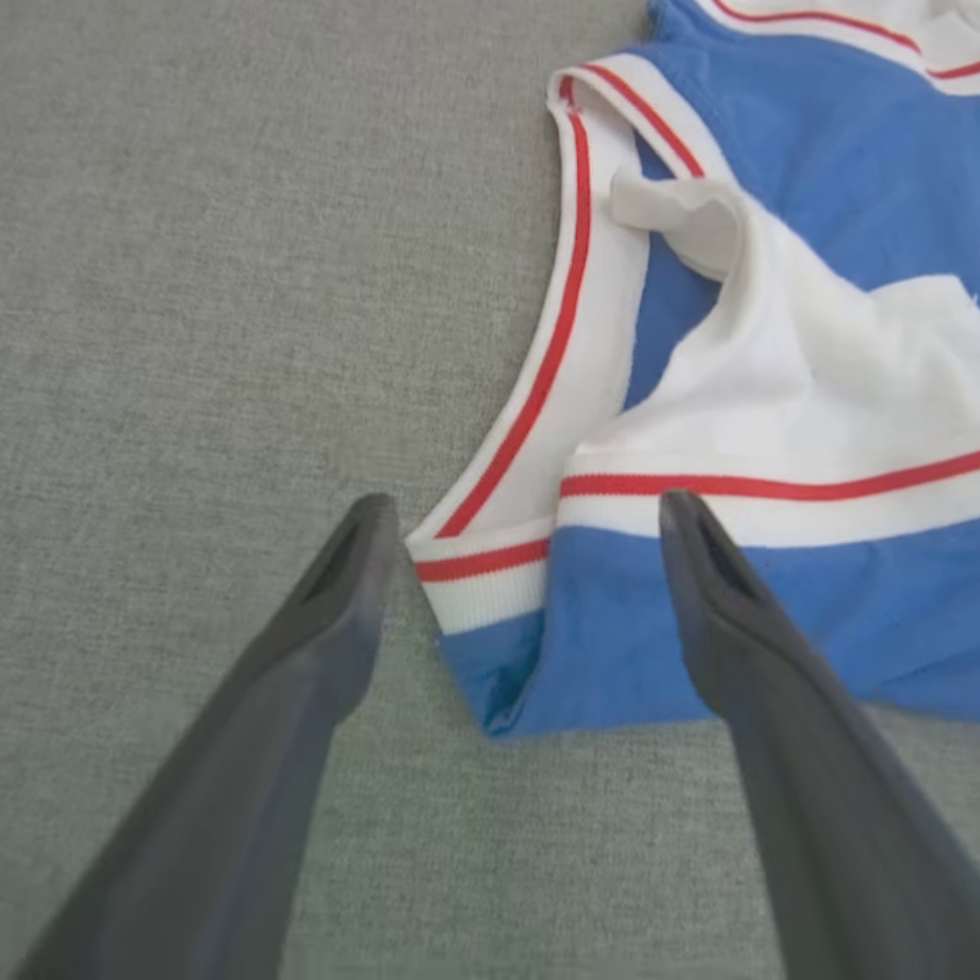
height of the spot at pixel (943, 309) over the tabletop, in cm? 1.5
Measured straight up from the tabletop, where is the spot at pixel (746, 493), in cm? 1.7
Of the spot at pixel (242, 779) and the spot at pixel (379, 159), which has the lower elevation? spot at pixel (379, 159)
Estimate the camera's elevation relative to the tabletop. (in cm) 14.8
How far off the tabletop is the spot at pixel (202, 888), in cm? 8.3
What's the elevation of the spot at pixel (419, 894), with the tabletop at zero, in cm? 0.0
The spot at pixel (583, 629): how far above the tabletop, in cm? 1.6
